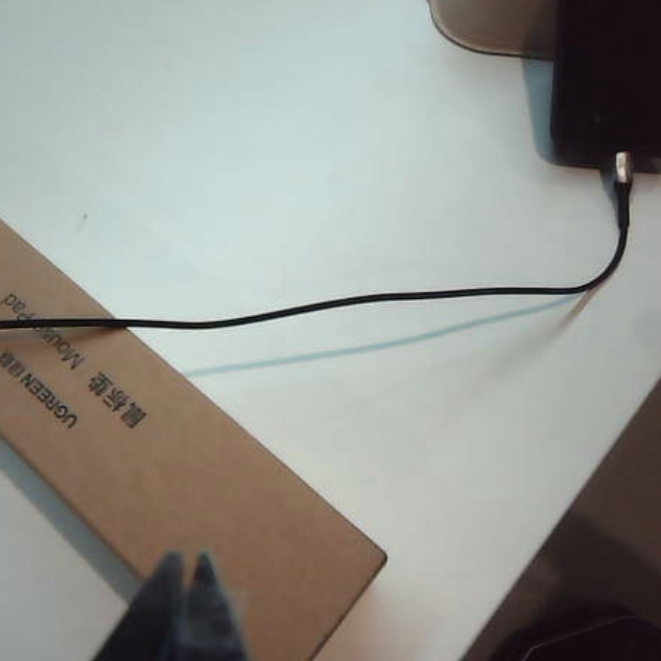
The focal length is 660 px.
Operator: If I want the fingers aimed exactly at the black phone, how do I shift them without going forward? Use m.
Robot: 0.224 meters to the right, 0.044 meters up
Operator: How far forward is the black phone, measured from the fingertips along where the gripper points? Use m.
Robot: 0.357 meters
